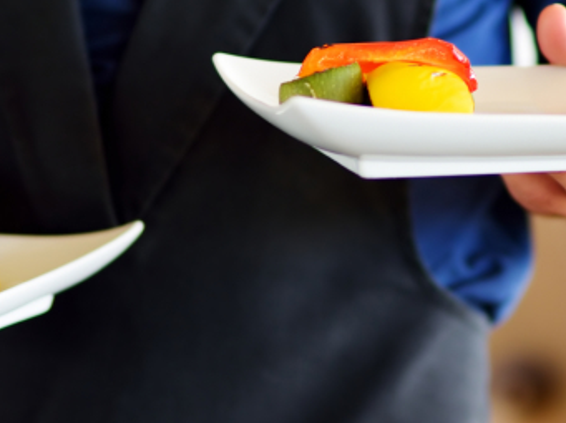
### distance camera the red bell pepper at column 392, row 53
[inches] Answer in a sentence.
The red bell pepper at column 392, row 53 is at a depth of 28.5 in.

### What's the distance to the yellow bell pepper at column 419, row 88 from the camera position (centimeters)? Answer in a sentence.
From the viewpoint of this photo, the yellow bell pepper at column 419, row 88 is 68.8 cm away.

